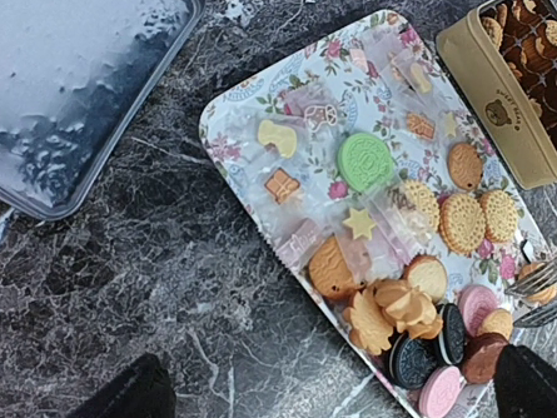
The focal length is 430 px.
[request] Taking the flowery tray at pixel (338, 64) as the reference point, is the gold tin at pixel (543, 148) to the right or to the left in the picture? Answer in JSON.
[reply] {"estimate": "right"}
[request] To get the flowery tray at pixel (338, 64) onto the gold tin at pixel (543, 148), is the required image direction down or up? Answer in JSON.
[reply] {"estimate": "down"}
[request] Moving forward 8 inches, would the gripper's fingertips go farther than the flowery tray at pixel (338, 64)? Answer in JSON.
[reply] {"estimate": false}
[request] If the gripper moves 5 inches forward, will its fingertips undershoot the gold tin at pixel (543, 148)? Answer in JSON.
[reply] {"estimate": true}
